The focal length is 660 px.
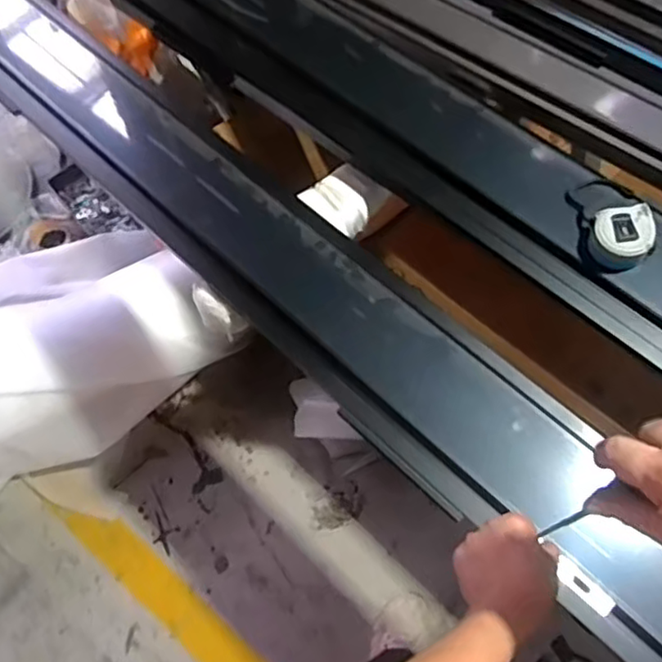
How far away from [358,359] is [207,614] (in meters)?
1.014

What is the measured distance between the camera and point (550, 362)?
1.496 meters

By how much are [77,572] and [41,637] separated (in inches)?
6.27

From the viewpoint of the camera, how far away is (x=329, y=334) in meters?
0.794

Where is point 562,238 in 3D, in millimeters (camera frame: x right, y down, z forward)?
(274, -109, 775)

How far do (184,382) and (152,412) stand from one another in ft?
0.411

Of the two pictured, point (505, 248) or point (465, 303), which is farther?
point (465, 303)

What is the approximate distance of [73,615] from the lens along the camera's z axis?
1.549 m

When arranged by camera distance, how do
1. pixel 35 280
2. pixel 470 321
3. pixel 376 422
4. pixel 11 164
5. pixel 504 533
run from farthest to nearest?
pixel 11 164 → pixel 35 280 → pixel 470 321 → pixel 376 422 → pixel 504 533

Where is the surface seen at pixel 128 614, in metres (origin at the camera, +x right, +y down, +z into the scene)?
(-0.476, 0.667, 1.535)

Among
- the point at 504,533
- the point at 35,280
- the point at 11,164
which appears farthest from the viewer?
the point at 11,164

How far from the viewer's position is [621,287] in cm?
74.4

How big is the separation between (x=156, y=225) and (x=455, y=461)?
0.501 metres

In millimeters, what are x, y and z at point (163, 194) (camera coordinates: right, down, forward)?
(-233, -190, 919)

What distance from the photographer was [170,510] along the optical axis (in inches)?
64.06

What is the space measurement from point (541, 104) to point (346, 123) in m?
0.274

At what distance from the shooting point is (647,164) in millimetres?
839

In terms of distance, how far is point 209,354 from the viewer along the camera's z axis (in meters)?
1.645

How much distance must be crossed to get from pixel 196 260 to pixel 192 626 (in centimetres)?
101.5

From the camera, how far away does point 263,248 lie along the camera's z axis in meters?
0.860

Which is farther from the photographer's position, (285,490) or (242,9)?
(285,490)

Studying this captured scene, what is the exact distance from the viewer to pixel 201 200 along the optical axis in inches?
35.48

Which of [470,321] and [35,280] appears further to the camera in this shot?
[35,280]
